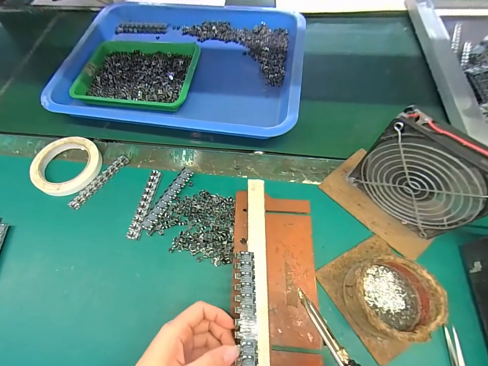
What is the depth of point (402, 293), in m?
0.242
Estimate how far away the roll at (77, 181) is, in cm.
38.0
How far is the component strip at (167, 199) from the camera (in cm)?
34.9
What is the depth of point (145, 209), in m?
0.347
